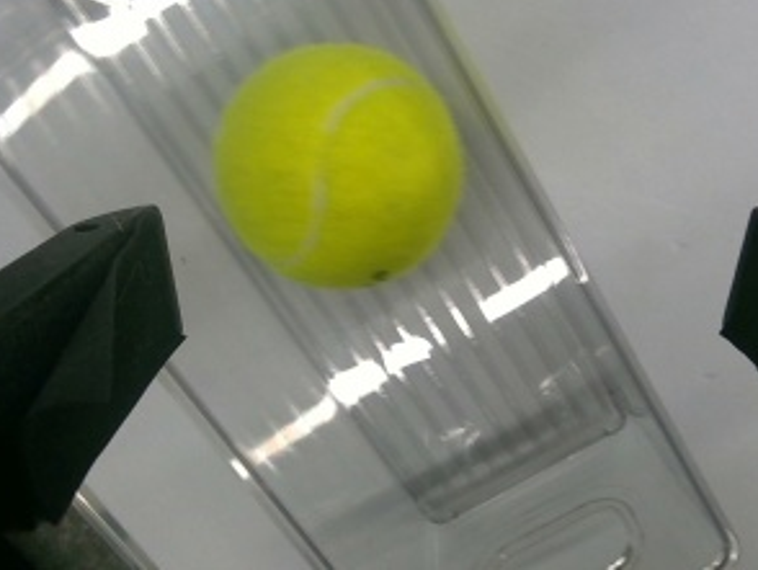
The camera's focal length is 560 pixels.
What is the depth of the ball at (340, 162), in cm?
15.3
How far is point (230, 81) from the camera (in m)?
0.186
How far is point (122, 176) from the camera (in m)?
0.193
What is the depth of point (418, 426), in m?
0.220
